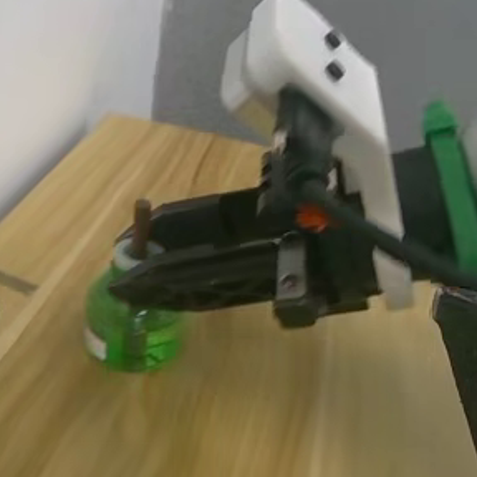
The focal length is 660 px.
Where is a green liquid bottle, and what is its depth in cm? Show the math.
Pixel: (130, 338)
Edges: (98, 280), (158, 367)
Apparent size = √((158 - 98)² + (367 - 280)²) = 106 px
Real size ≈ 4.7 cm
Distance from the camera = focal length × real size / apparent size = 660 × 4.7 / 106 = 29.3 cm
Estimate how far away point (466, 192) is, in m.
0.209
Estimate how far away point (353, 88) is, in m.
0.190
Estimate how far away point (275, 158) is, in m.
0.175
